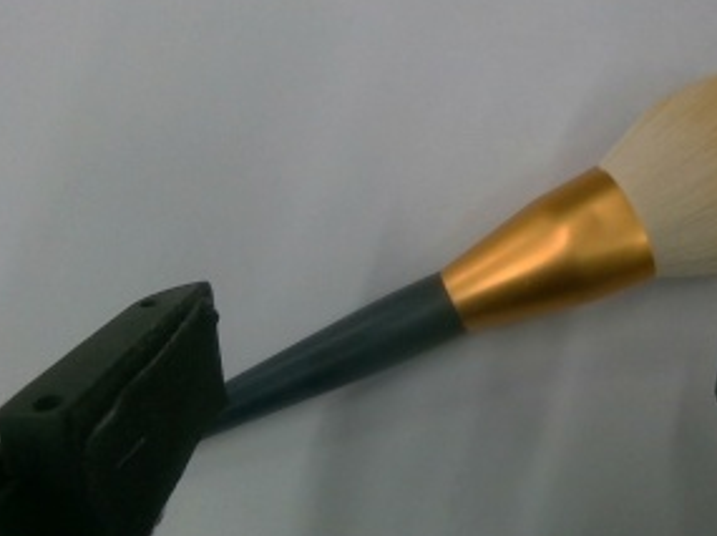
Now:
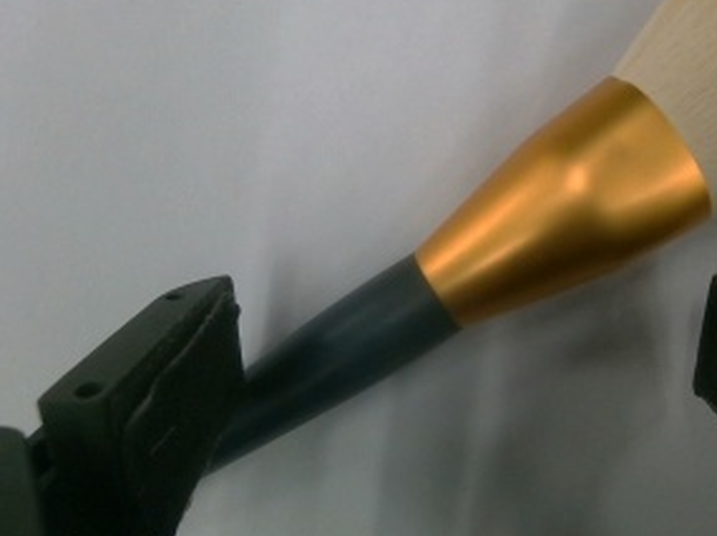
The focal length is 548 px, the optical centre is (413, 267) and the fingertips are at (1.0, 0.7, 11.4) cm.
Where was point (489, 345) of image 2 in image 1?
[486, 348]
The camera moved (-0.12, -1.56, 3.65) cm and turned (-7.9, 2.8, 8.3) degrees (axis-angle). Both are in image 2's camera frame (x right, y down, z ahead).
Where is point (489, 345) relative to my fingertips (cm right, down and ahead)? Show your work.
Match in image 1: (486, 348)
Lens distortion: small
Without the rotation = (486, 348) rotated by (7.9, -2.8, -8.3) degrees = (464, 263)
Shift in y = 263 - 345 = -82 px
Pixels from centre = 263 - 267 = -4 px
Depth = (focal length * move down - pixels from centre * move ahead) / shift = (548 * (-1.56) - (-4) * 3.65) / (-82) = (-854.88 - (-14.6)) / (-82) = -840.28 / (-82) = 10.2 cm
Right of the camera = (x - centre x) * depth / focal length = (489 - 413) * 10.2 / 548 = 1.4 cm
Down from the camera = (y - centre y) * depth / focal length = (345 - 267) * 10.2 / 548 = 1.5 cm
Offset = (right, down, depth) - fingertips = (1.4, 1.5, 10.2) - (1.0, 0.7, 11.4) = (0.4, 0.8, -1.2) cm
If I closed now, would that point be between the fingertips? yes
